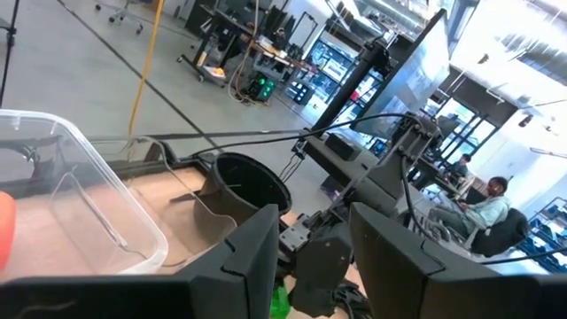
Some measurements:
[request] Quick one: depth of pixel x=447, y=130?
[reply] about 321.2 centimeters
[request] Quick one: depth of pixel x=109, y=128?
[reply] about 205.1 centimeters
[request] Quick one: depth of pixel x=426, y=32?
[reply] about 83.1 centimeters
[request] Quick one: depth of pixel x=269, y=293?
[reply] about 8.7 centimeters
